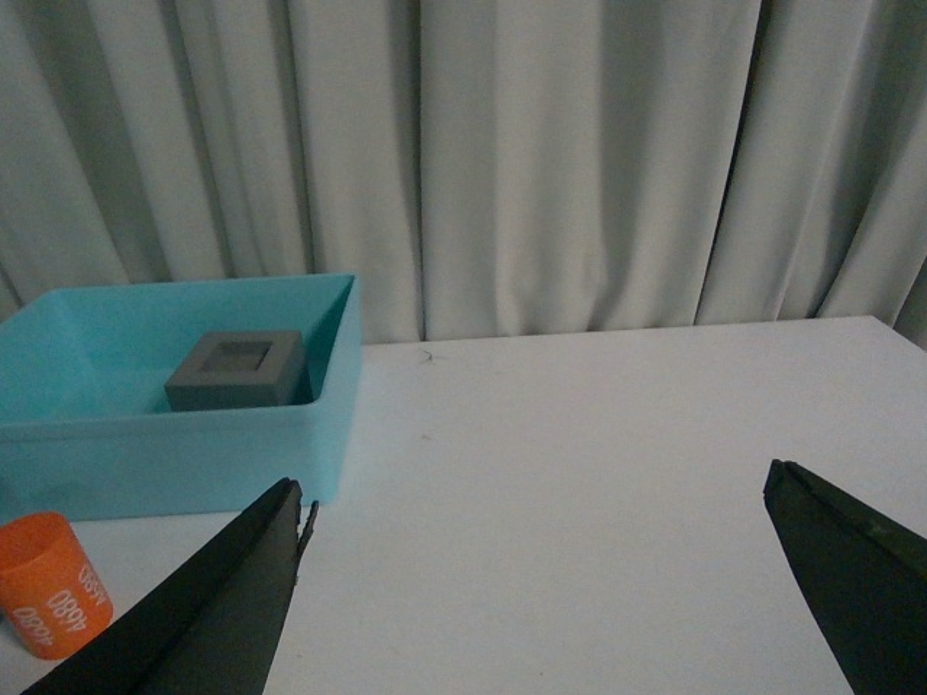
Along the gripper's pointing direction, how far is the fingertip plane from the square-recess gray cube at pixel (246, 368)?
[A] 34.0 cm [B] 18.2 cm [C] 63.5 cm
[A]
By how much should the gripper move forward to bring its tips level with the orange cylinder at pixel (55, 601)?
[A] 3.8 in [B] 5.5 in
[B]
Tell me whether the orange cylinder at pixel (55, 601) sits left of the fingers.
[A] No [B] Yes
[B]
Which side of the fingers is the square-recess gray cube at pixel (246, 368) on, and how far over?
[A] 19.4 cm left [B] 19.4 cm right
[A]
